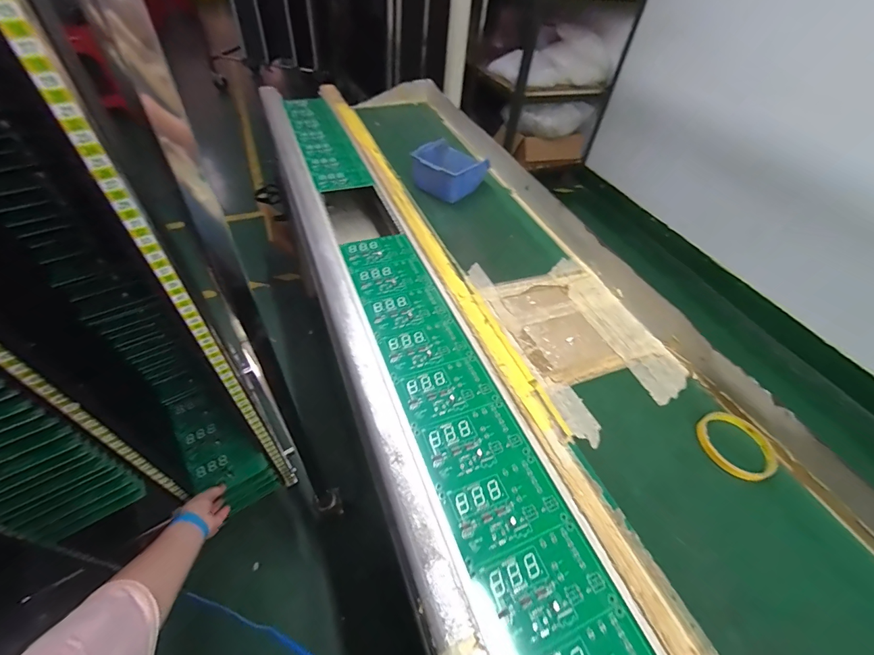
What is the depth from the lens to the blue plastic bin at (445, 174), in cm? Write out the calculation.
Edge pixels: (411, 152), (480, 184)
True span across the line of sight ≈ 16.4 cm
Apparent span = √((480 − 411)² + (184 − 152)²) = 76 px
Focal length ≈ 380 px
Distance = focal length × true span ÷ apparent span = 380 × 16.4 ÷ 76 = 82.0 cm
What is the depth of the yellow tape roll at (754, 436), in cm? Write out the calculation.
Edge pixels: (702, 416), (770, 477)
True span across the line of sight ≈ 11.3 cm
Apparent span = √((770 − 702)² + (477 − 416)²) = 91 px
Distance = focal length × true span ÷ apparent span = 380 × 11.3 ÷ 91 = 47.2 cm
